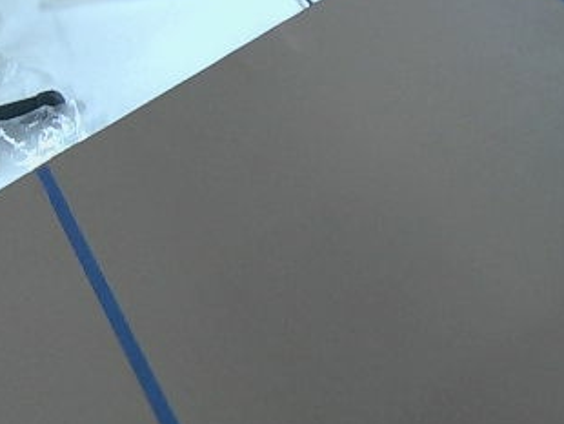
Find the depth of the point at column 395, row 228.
I'd say 55.6 centimeters.
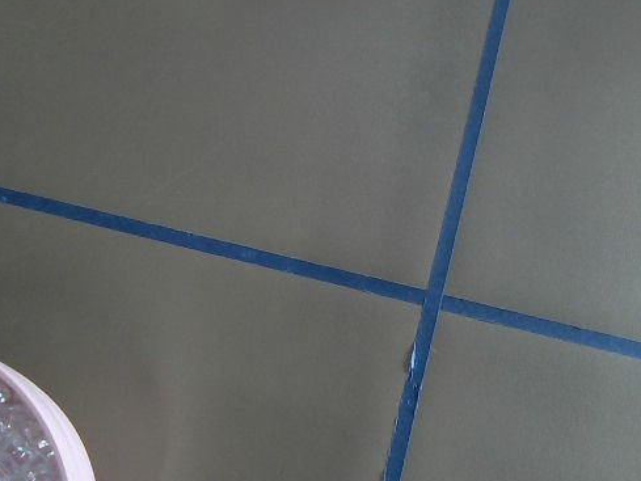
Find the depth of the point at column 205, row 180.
I'd say 40.6 centimeters.
